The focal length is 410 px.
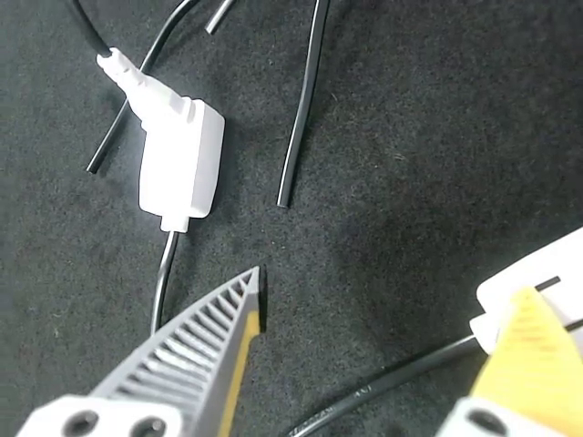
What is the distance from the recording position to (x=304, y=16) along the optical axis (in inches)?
7.41

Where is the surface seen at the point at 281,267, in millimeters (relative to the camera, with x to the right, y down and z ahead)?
(0, 24, 182)

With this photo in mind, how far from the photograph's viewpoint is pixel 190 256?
0.672 feet

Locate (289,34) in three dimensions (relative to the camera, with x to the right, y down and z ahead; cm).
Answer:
(0.3, -8.2, 19.1)

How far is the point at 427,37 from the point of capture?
0.165 m

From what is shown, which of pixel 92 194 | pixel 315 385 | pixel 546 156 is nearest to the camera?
pixel 546 156

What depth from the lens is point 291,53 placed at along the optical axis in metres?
0.190

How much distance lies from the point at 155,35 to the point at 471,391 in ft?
0.751

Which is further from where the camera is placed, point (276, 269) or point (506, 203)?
point (276, 269)

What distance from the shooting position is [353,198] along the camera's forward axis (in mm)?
171

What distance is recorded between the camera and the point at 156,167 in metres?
0.203

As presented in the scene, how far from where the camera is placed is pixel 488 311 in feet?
0.431

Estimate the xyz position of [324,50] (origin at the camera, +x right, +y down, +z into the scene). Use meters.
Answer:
(0.019, -0.071, 0.182)

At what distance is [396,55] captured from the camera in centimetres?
16.9

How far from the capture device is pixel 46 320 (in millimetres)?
256

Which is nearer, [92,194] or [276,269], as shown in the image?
[276,269]

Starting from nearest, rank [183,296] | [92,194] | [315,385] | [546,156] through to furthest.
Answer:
[546,156] → [315,385] → [183,296] → [92,194]

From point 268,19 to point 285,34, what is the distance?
0.042 feet

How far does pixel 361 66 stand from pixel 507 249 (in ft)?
0.303

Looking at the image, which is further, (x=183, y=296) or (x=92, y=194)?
(x=92, y=194)

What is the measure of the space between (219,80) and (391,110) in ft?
0.286

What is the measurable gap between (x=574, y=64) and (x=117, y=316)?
0.240 meters

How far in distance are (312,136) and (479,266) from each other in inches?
3.32
